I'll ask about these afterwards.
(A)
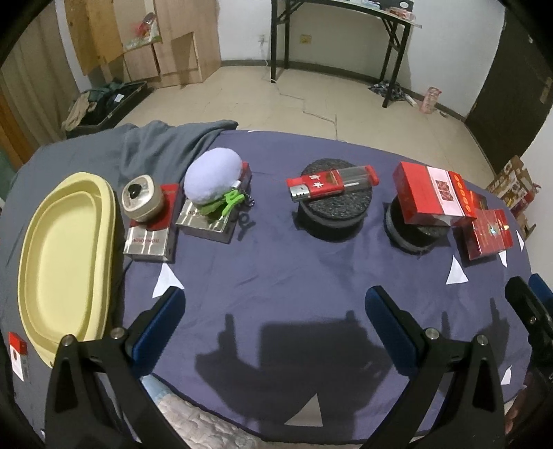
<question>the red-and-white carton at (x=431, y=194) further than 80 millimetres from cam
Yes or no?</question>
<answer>yes</answer>
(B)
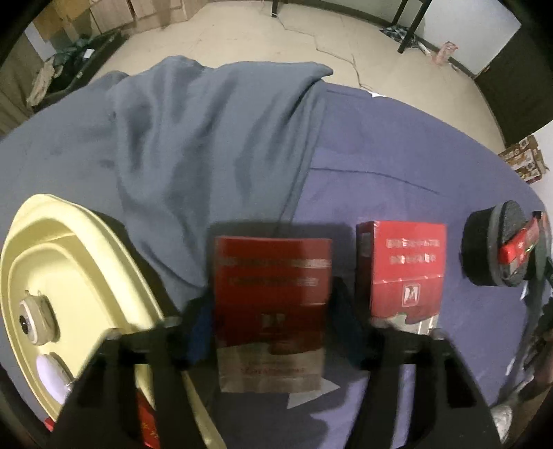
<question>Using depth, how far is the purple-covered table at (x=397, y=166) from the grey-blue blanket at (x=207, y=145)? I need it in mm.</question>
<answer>approx. 127 millimetres</answer>
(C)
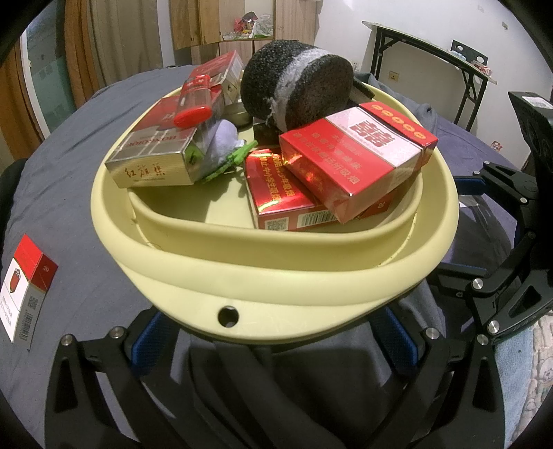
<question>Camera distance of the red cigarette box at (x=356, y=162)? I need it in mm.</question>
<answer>approx. 85 millimetres</answer>
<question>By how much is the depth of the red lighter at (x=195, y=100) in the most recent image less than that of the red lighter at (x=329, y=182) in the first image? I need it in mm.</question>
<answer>66 millimetres</answer>
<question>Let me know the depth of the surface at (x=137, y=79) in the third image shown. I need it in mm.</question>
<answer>approx. 329 millimetres</answer>
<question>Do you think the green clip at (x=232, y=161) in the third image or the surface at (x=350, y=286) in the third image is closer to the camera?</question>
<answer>the surface at (x=350, y=286) in the third image</answer>
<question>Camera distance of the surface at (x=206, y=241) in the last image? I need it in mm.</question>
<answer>approx. 84 millimetres</answer>
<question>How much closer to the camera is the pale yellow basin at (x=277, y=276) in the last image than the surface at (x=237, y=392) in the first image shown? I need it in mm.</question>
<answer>85 millimetres</answer>
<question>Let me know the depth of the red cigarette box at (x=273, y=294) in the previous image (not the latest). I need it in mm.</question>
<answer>approx. 91 millimetres</answer>
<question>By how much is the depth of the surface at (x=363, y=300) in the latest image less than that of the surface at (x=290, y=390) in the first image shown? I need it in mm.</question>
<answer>87 millimetres</answer>
